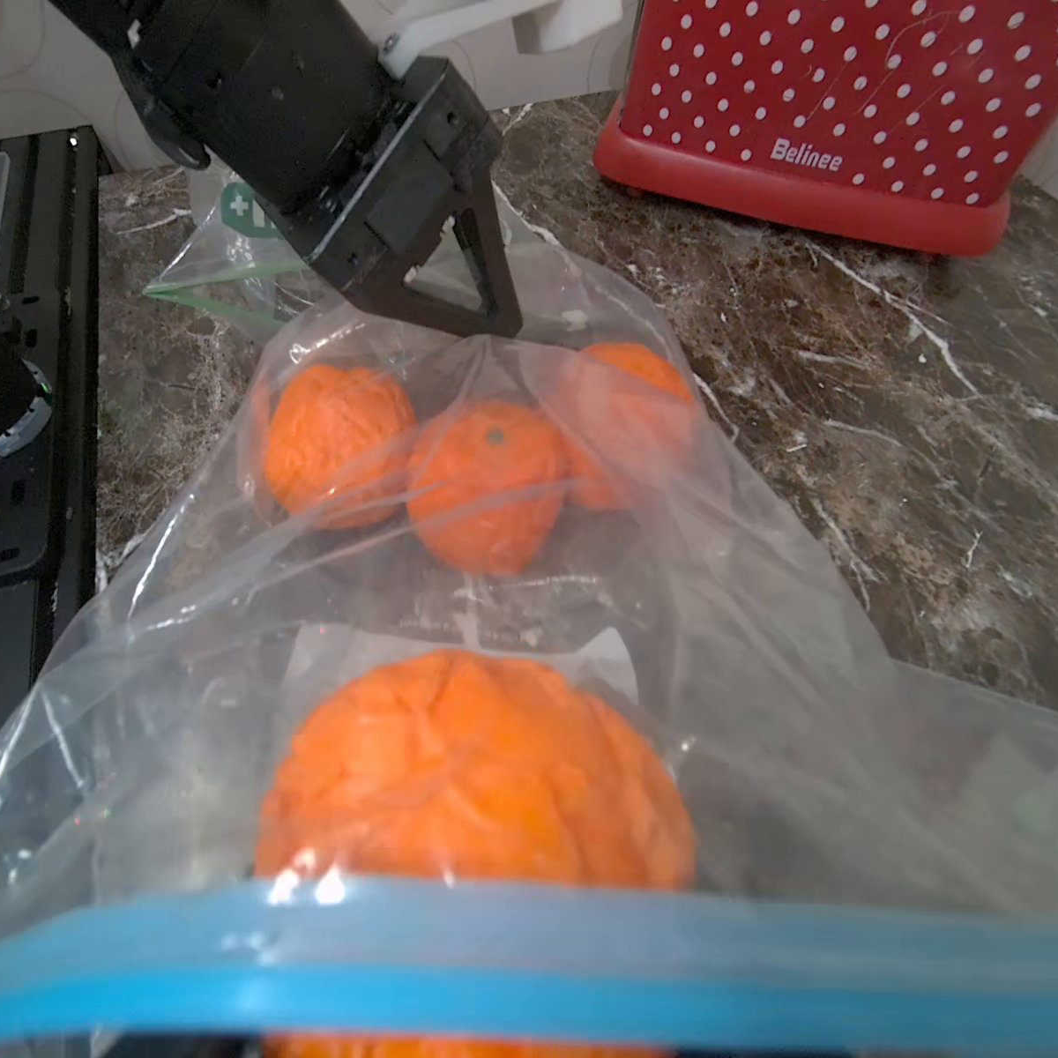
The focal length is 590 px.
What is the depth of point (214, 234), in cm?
28.8
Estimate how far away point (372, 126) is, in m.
0.179
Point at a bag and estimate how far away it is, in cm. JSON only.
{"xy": [237, 273], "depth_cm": 29.0}
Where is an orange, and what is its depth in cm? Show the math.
Position in the image: (343, 416)
Endpoints: (322, 501), (357, 368)
Span in pixels = √((357 − 322)² + (501 − 368)²) = 138 px
Physical span ≈ 6.1 cm
Distance from the camera = focal length × physical span / span in pixels = 590 × 6.1 / 138 = 26.1 cm
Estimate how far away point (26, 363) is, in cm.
32.9
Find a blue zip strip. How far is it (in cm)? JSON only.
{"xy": [255, 972], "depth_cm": 8.4}
